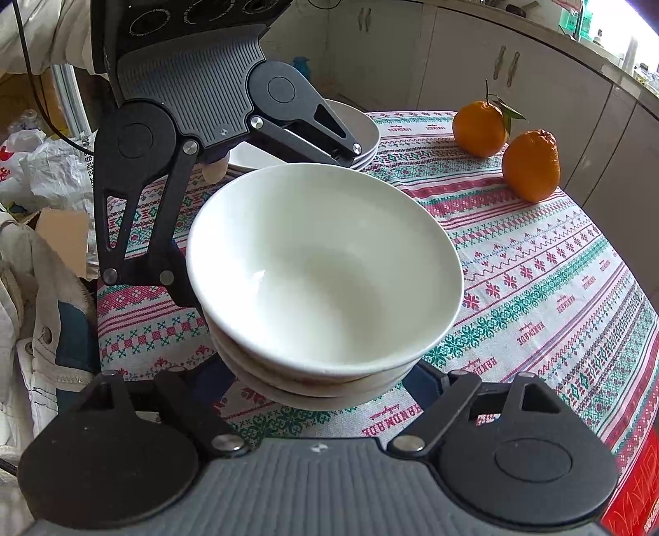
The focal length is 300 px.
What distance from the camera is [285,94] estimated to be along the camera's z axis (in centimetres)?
15.1

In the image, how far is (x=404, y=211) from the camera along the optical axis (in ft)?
0.450

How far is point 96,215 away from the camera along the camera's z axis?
0.108 meters

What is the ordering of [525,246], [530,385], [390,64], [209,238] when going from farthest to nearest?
1. [390,64]
2. [525,246]
3. [209,238]
4. [530,385]

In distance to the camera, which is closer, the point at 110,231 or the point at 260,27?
the point at 260,27

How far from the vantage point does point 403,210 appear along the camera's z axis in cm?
13.7

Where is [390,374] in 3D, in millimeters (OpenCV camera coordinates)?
(23, 29, 94)

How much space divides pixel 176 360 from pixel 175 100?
153mm

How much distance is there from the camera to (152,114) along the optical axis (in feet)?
0.369

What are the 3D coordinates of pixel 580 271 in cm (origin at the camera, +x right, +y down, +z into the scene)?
(29.7, -1.3, 25.4)

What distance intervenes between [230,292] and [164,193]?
0.185 ft

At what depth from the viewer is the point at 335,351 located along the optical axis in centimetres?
13.0

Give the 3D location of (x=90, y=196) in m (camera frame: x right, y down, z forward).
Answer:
(-0.650, -0.246, 0.669)

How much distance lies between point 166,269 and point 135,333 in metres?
0.089

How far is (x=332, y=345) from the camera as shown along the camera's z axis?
0.432 ft

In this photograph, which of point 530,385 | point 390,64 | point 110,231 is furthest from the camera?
point 390,64

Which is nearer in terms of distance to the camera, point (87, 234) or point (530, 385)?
point (530, 385)

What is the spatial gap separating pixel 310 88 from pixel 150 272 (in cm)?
13.8

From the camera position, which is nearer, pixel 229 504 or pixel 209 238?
pixel 229 504

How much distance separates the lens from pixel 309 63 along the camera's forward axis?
60.76 inches

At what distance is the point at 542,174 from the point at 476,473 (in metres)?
0.362

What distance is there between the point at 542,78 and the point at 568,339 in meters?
0.934

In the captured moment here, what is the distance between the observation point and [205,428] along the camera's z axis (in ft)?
0.202
